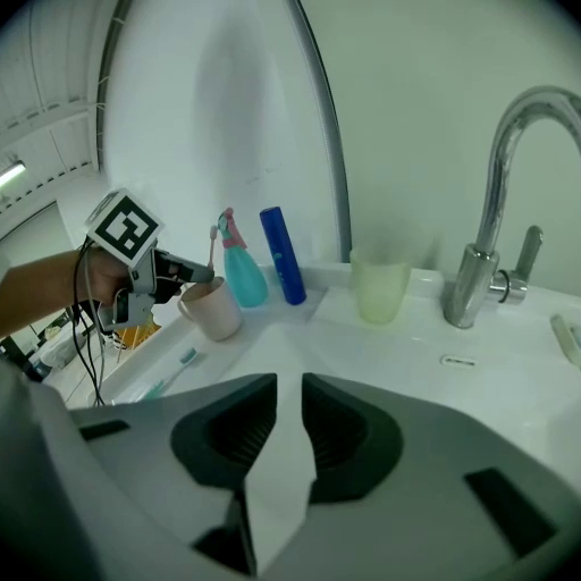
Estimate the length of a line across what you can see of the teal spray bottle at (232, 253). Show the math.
Actual span ≈ 18.7 cm
Endpoints: (217, 220), (257, 304)
Span in pixels = √((257 − 217)² + (304 − 220)²) = 93 px
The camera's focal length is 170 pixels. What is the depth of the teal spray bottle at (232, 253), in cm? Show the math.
Depth = focal length × actual span / span in pixels = 170 × 18.7 / 93 = 34.2 cm
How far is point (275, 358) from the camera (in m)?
0.239
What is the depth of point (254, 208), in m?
0.369
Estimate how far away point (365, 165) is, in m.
0.305
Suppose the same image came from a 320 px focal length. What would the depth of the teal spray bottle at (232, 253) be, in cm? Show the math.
Depth = focal length × actual span / span in pixels = 320 × 18.7 / 93 = 64.3 cm
